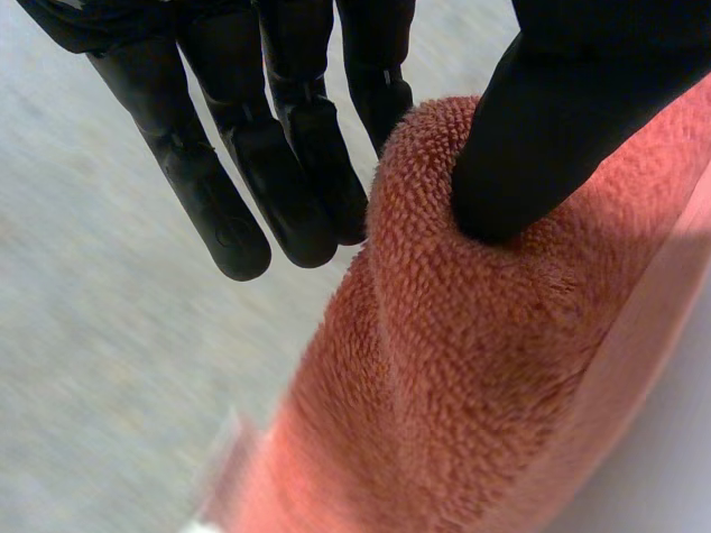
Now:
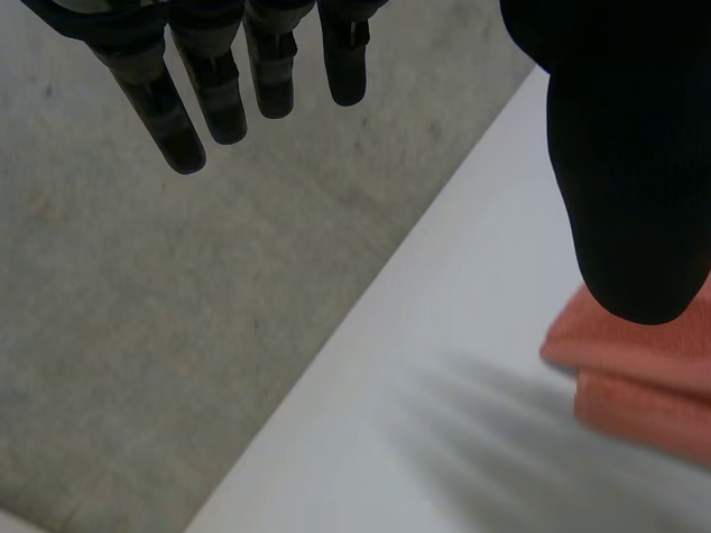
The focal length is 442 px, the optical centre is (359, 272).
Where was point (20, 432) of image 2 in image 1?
out of view
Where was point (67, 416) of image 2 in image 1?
out of view
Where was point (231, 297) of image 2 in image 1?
[194, 349]
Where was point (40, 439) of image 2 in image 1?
out of view
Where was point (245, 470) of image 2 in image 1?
out of view
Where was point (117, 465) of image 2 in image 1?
out of view
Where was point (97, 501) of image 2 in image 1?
out of view
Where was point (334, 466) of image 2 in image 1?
out of view
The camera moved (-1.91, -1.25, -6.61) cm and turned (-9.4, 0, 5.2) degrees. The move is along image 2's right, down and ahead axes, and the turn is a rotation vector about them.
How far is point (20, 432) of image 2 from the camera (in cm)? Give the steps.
Same point in image 1: out of view, so can't triangulate
Depth ≈ 54.6 cm
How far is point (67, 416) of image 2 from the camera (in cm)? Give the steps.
Same point in image 1: out of view, so can't triangulate
Depth ≈ 56.3 cm
